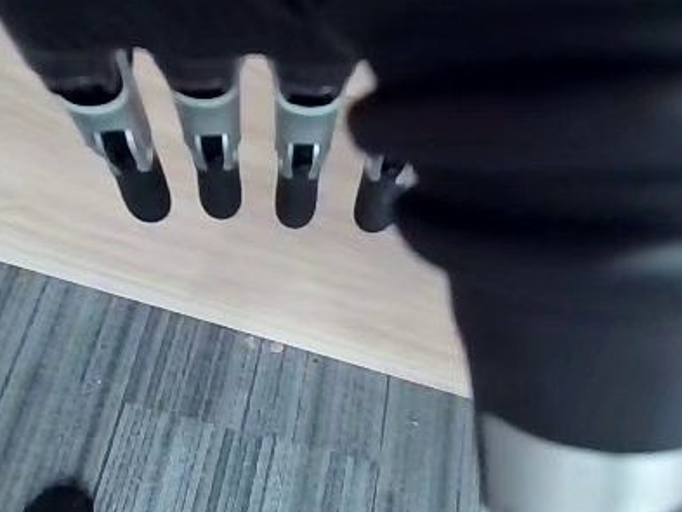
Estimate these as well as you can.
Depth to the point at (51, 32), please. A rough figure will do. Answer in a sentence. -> The photo places the point at (51, 32) at a depth of 7 cm.
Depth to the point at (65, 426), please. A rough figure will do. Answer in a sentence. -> The photo places the point at (65, 426) at a depth of 52 cm.
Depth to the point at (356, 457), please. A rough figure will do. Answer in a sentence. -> The photo places the point at (356, 457) at a depth of 63 cm.
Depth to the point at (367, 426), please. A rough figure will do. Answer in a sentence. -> The photo places the point at (367, 426) at a depth of 65 cm.
